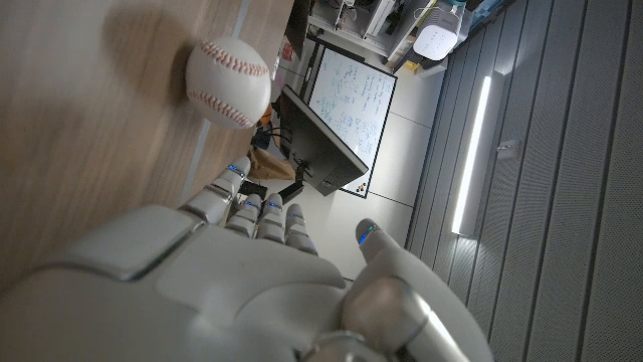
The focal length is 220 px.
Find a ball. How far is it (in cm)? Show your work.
Position in the image: (226, 71)
Edges: (186, 82), (269, 82)
Size in pixels = 269 - 186 = 83 px
Actual size ~ 6.6 cm
Distance = focal length * actual size / size in pixels = 220 * 6.6 / 83 = 17.5 cm
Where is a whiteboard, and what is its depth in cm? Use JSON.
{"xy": [354, 88], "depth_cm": 216.7}
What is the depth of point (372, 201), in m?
2.396
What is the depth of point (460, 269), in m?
1.696
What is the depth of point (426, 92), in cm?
255.5
